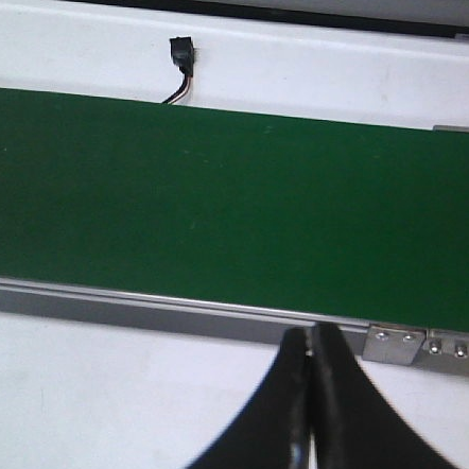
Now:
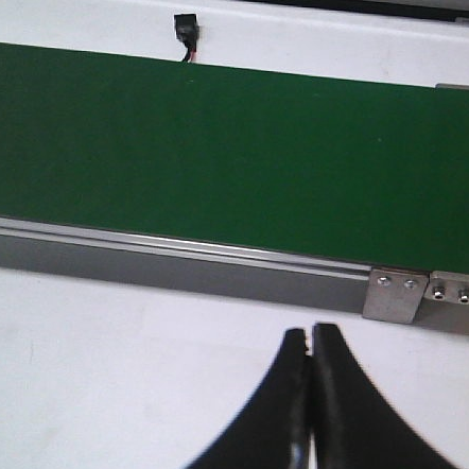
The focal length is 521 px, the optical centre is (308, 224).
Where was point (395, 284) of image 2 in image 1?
[393, 339]
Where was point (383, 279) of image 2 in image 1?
[381, 335]
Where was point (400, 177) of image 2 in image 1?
[398, 228]
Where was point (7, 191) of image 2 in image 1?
[13, 249]
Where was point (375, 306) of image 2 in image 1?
[373, 352]
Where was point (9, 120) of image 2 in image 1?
[10, 171]
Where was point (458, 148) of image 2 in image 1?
[456, 195]
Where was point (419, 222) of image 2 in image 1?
[417, 276]
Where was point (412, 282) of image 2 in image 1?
[409, 338]
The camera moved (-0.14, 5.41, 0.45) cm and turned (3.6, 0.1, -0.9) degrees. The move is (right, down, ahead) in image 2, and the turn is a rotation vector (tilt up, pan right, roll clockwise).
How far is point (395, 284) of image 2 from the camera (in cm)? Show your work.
Same point in image 1: (393, 339)
Lens distortion: small
Without the rotation = (393, 339) rotated by (-3.6, -0.1, 0.9) degrees = (391, 375)
Parallax in y = 375 - 284 = 91 px
Pixels from centre = 375 - 224 = 151 px
Depth = (focal length · move down - pixels from centre · move ahead) / parallax = (521 · 5.41 - 151 · 0.45) / 91 = (2818.61 - 67.95) / 91 = 2750.66 / 91 = 30.2 cm
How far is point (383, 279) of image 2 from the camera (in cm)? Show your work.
Same point in image 1: (381, 335)
Lens distortion: small
Without the rotation = (381, 335) rotated by (-3.6, -0.1, 0.9) degrees = (379, 371)
Parallax in y = 371 - 279 = 92 px
Pixels from centre = 371 - 224 = 147 px
Depth = (focal length · move down - pixels from centre · move ahead) / parallax = (521 · 5.41 - 147 · 0.45) / 92 = (2818.61 - 66.15) / 92 = 2752.46 / 92 = 29.9 cm
